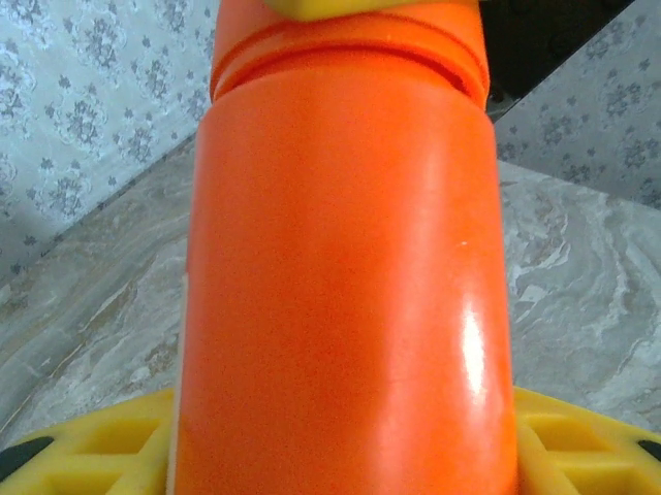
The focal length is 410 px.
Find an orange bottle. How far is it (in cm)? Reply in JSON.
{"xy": [345, 371], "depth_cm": 5.0}
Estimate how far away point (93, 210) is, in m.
0.497
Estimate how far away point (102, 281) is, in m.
0.426
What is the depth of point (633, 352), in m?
0.397
